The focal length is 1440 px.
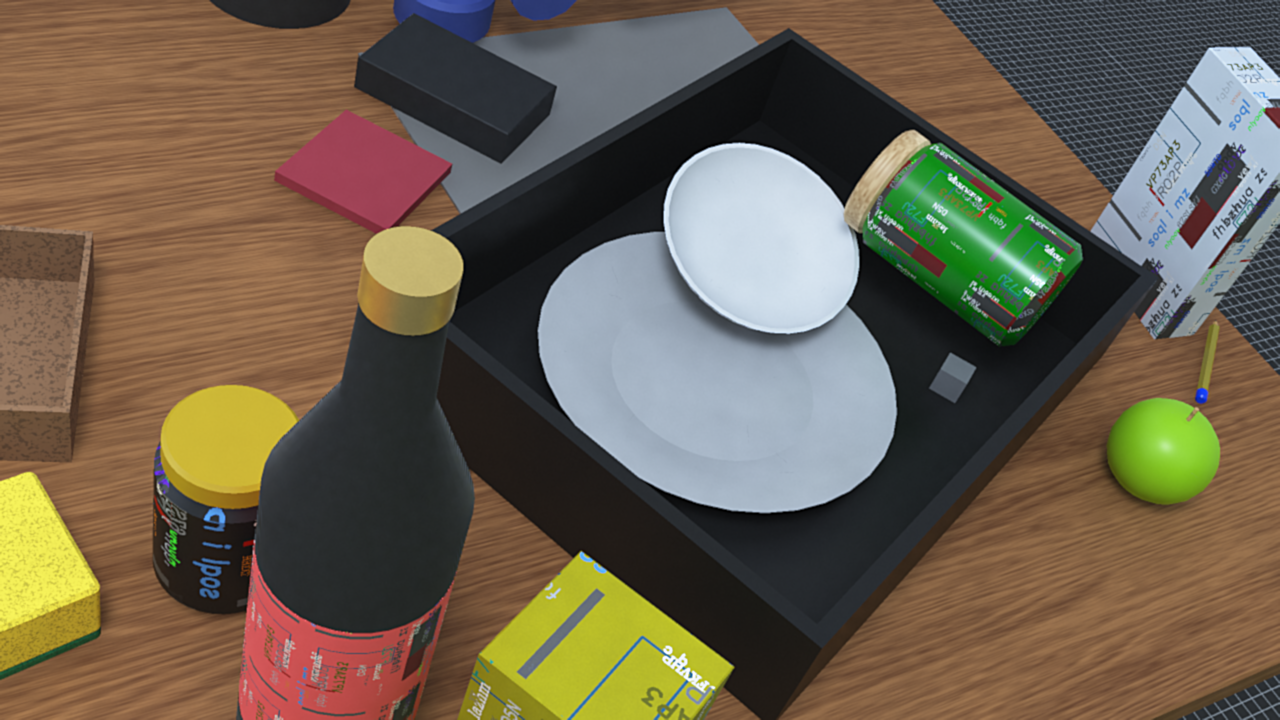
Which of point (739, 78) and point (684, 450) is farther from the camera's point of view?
point (739, 78)

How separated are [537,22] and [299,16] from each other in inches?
6.98

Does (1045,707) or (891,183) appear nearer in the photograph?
(1045,707)

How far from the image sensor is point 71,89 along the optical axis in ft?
2.925

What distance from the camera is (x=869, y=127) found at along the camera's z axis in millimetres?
987

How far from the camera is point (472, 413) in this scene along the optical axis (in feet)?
2.439

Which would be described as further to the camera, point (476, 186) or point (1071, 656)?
point (476, 186)

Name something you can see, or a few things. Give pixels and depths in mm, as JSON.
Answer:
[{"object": "box", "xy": [1201, 191], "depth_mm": 944}, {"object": "tile", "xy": [363, 172], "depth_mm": 893}]

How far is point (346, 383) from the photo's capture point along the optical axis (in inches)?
18.38

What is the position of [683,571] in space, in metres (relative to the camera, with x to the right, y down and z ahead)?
(0.021, 0.102, 0.694)

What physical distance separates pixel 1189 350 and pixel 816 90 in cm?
31.4

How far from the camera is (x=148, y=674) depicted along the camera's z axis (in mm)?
649

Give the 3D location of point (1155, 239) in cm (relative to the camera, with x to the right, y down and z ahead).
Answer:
(35.2, -8.2, 98.5)

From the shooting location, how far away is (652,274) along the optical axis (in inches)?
34.95

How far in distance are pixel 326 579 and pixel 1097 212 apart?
0.763 meters

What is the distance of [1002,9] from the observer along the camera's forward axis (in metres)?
3.099

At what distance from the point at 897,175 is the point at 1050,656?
28.9cm

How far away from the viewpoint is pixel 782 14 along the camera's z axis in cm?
115.8
